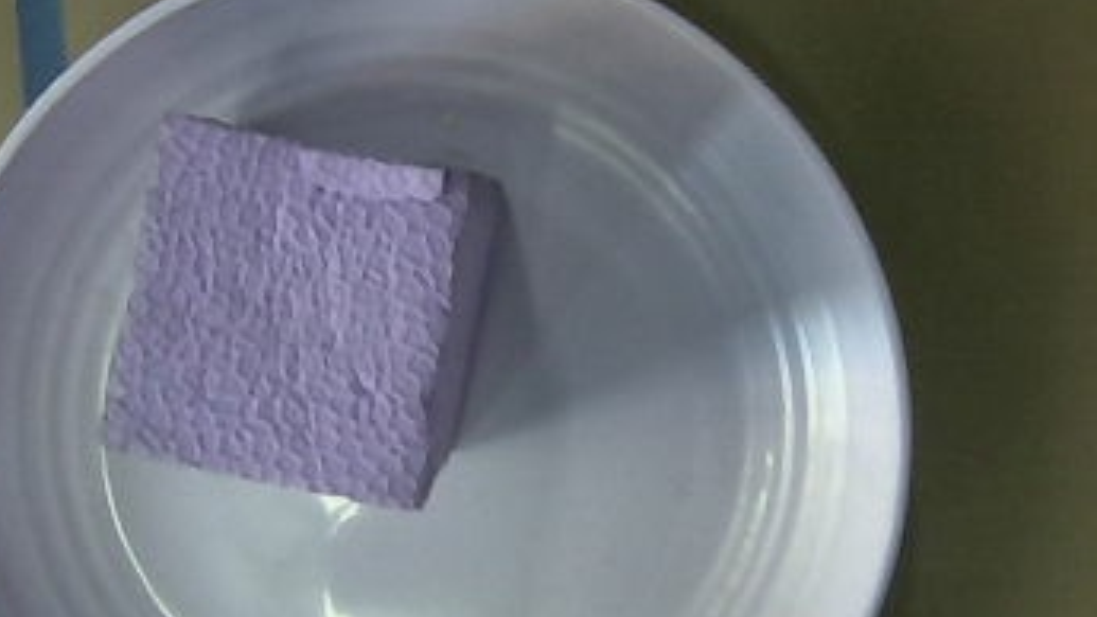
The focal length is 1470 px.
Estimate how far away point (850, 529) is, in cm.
29.8
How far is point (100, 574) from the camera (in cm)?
31.9
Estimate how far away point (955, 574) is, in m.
0.317
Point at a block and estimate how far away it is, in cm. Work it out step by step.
Position in the image: (300, 306)
Edge pixels: (268, 482), (336, 155)
Apparent span = √((336 - 268)² + (482 - 155)²) = 334 px
Physical span ≈ 5.9 cm
Distance from the camera = focal length × physical span / apparent span = 1470 × 5.9 / 334 = 26.0 cm
